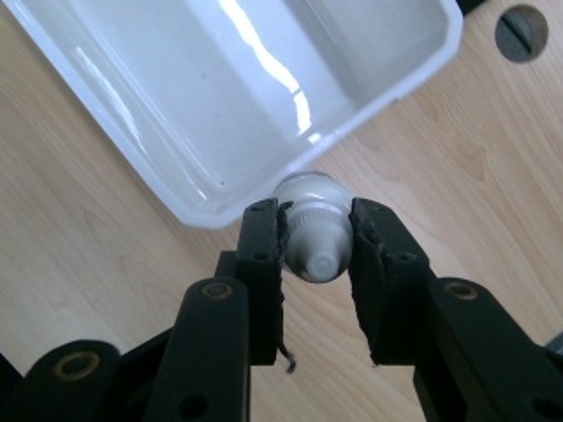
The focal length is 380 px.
Tell which is farther away: the white tub seen at <203, 97> or the small white tube seen at <315, 231>.
1) the white tub
2) the small white tube

1

quick q: point <111, 359> farther from cam than point <90, 173>?
1) Yes
2) No

2

At what distance from the camera does point <67, 285> appear?
1) 62.4 centimetres
2) 31.0 centimetres

2

Say the depth of point <20, 357>.
1) 54.2 centimetres
2) 164.3 centimetres
3) 31.1 centimetres
4) 94.3 centimetres

3

Estimate depth: point <13, 336>.
1) 30.9 centimetres
2) 58.0 centimetres

1

what depth is point <289, 289> at
1) 61.5 centimetres
2) 32.7 centimetres

2

